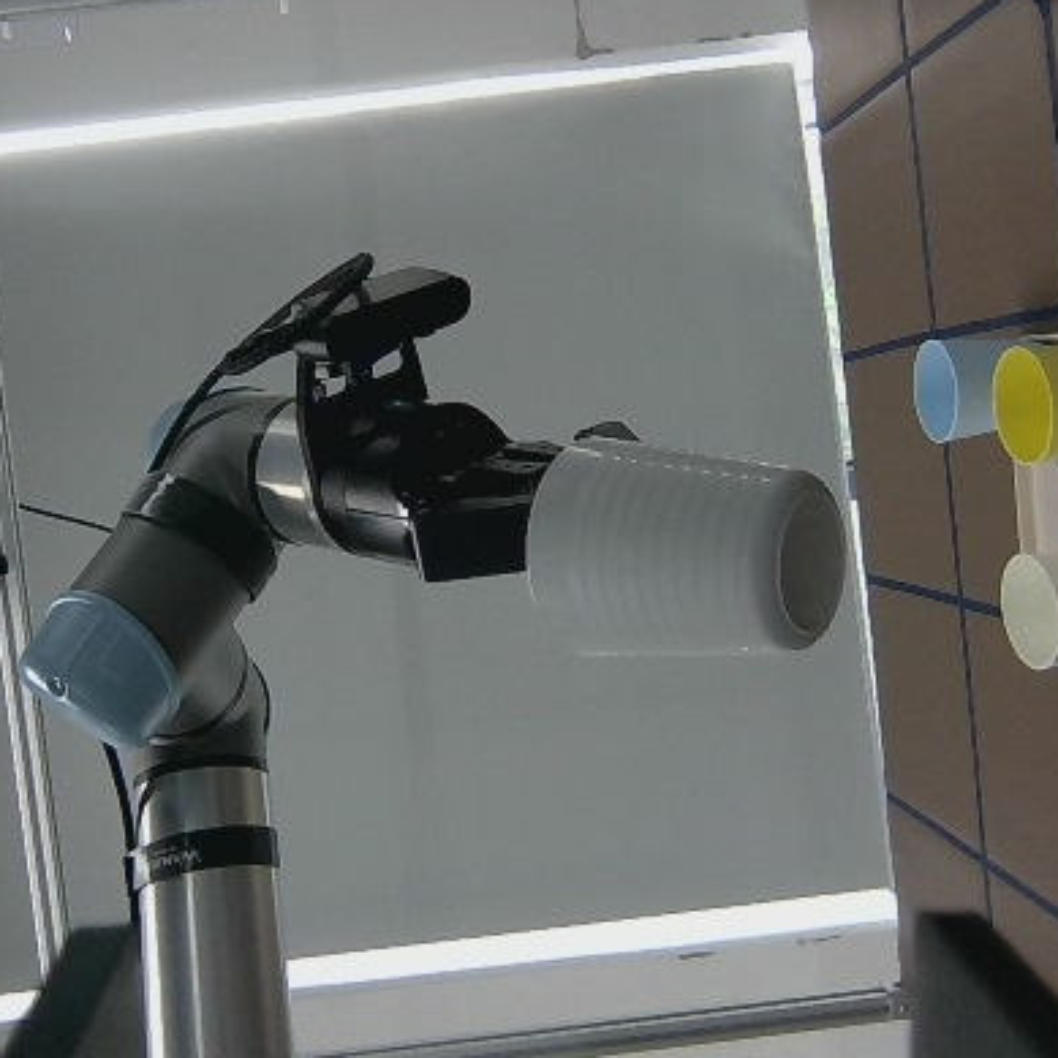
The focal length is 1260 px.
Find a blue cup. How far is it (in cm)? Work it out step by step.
Location: (956, 368)
Edge pixels: (964, 341), (964, 436)
Apparent size = 436 - 341 = 95 px
Real size ≈ 6.9 cm
Depth = focal length × real size / apparent size = 1260 × 6.9 / 95 = 91.5 cm
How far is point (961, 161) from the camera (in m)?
1.035
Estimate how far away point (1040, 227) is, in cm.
92.6
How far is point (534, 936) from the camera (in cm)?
172.1
